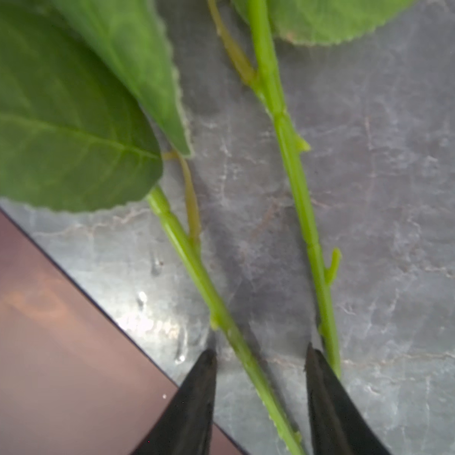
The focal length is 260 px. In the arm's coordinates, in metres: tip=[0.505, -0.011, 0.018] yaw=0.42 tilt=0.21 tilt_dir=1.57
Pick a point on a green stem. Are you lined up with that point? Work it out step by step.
Green stem: at (222, 319)
Spot straight below the gripper: (256, 361)
Gap right in the image ≈ -0.012 m
Gap up in the image ≈ 0.018 m
Image right, in the arm's axes = (cos(yaw), sin(yaw)) = (cos(0.42), sin(0.42)) = (0.913, 0.408)
Image up, in the arm's axes = (-sin(yaw), cos(yaw)) = (-0.408, 0.913)
Move = gap right × image right + gap up × image up = -0.012 × (0.913, 0.408) + 0.018 × (-0.408, 0.913) = (-0.018, 0.012) m
Target = tip + move = (0.505, -0.011) + (-0.018, 0.012) = (0.487, 0.001) m
Distance to move = √((-0.018)² + 0.012²) = 0.022 m
Lined up (within 0.02 m)? 0.022 ≥ 0.02, so no
